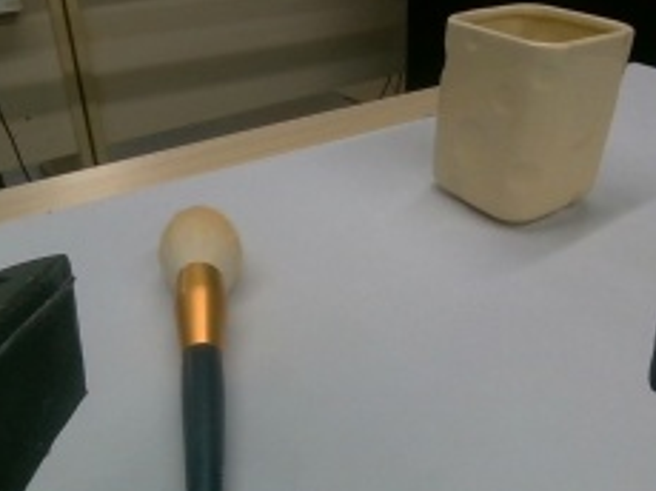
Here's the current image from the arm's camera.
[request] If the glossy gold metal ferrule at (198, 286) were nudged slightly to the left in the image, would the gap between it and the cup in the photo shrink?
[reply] no
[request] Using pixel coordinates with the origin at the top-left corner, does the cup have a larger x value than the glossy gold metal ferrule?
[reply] yes
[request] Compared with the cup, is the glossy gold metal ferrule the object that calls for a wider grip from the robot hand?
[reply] no
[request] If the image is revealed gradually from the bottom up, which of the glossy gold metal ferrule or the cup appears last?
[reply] the cup
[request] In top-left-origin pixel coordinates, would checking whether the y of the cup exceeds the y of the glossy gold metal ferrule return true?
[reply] no
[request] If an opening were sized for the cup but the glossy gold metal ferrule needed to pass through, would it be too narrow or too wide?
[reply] too wide
